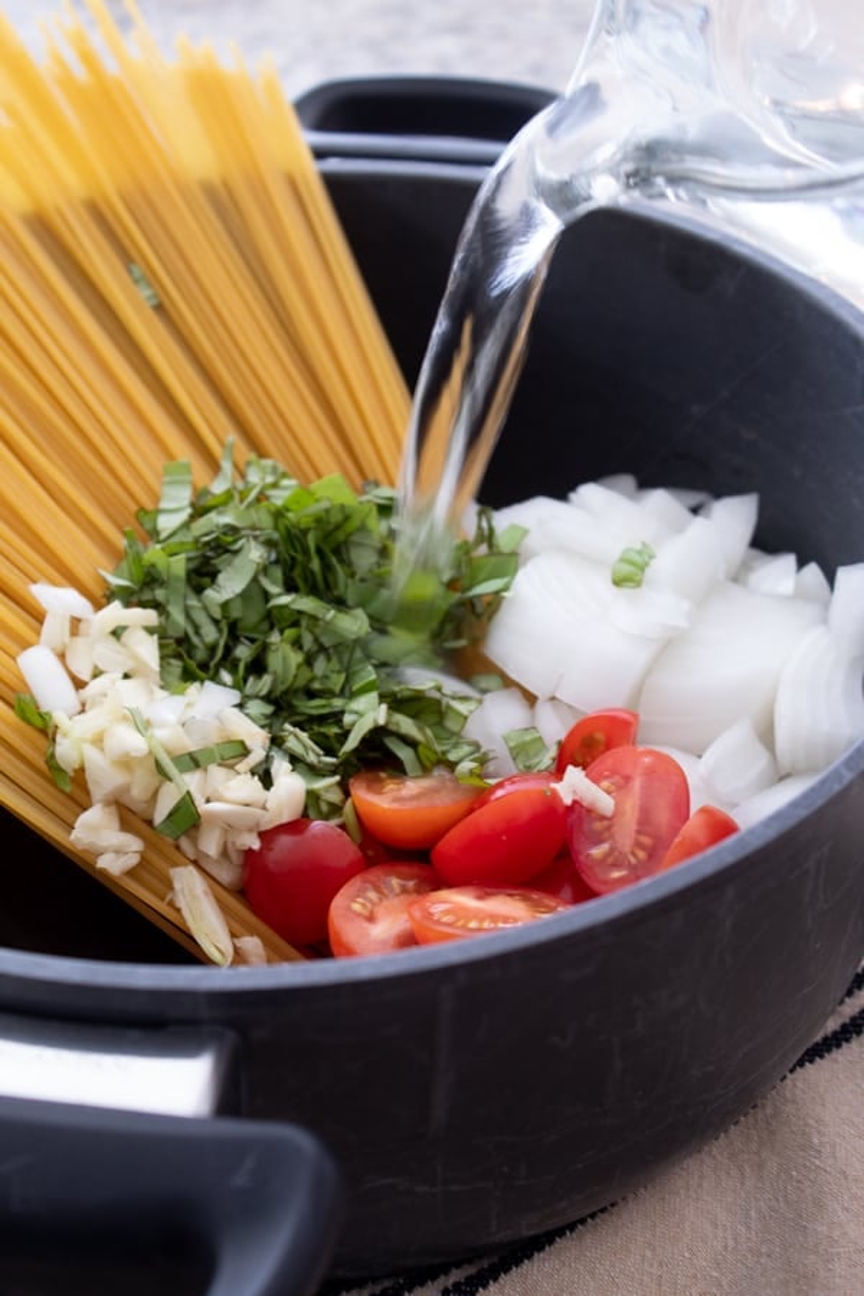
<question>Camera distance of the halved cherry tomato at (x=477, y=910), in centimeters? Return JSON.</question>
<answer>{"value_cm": 46}</answer>
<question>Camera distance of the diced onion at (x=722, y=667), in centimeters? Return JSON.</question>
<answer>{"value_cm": 53}</answer>
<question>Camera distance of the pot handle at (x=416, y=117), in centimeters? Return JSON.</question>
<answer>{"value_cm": 68}</answer>
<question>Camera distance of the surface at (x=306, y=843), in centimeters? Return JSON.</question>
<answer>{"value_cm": 49}</answer>
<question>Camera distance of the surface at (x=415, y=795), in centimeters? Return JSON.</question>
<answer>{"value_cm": 50}</answer>
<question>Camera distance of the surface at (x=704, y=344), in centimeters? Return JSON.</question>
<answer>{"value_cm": 58}</answer>
